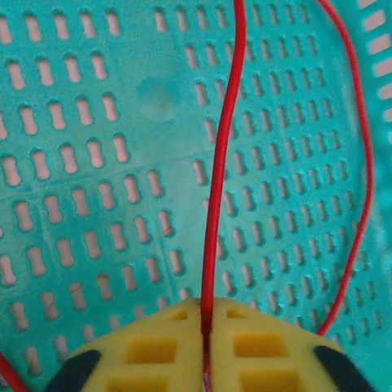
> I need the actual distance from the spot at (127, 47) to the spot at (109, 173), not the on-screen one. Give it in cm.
Just about 5 cm.
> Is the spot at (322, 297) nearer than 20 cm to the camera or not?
Yes.
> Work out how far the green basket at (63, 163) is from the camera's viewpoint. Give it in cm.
Roughly 11 cm.
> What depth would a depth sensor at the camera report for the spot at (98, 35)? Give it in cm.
Roughly 11 cm.
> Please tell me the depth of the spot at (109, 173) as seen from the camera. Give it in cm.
The depth is 11 cm.
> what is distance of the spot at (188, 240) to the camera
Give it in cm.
Roughly 12 cm from the viewpoint.
